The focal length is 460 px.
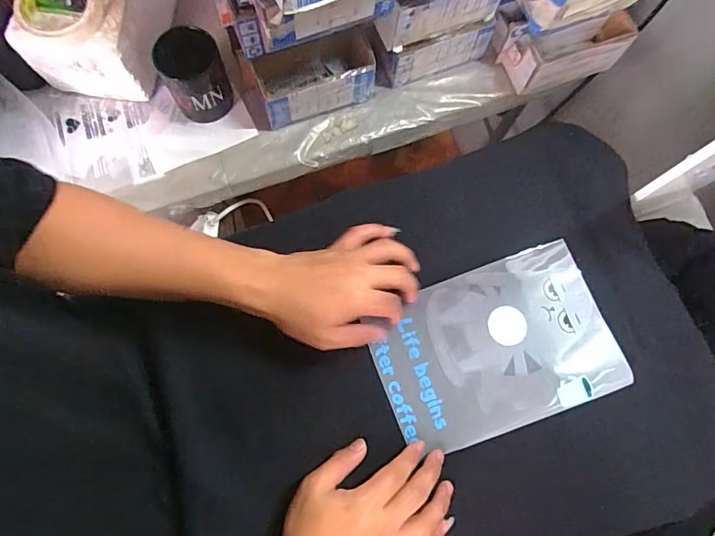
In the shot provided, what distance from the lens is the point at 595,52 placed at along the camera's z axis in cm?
63.7

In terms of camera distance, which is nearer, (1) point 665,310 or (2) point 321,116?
(1) point 665,310

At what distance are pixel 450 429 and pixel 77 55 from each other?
63.0cm

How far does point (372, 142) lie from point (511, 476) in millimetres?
464

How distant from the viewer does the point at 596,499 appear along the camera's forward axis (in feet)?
1.463

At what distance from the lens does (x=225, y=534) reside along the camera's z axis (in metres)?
0.427

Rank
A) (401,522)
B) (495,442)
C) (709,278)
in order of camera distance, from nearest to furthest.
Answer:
(401,522), (495,442), (709,278)

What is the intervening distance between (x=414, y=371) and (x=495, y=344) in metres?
0.088

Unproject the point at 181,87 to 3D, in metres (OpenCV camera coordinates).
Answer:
(-0.244, -0.250, 0.643)

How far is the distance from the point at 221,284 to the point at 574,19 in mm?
562

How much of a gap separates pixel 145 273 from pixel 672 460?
1.699 feet

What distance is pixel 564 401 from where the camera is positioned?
1.506 feet

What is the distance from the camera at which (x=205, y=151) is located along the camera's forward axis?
659 millimetres

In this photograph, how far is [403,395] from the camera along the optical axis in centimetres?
45.8

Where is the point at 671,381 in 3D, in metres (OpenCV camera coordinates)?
(0.314, 0.113, 0.464)

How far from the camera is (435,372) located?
0.465 m

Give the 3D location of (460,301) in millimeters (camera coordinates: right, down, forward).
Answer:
(107, 35, 483)

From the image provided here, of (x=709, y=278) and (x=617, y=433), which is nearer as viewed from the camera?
(x=617, y=433)

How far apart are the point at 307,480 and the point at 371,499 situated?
0.060 m

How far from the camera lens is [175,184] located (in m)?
0.647

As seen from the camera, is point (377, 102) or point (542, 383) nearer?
point (542, 383)

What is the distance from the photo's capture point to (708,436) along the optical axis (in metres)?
0.446

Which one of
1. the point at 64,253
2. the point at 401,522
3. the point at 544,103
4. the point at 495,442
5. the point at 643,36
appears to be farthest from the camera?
the point at 544,103
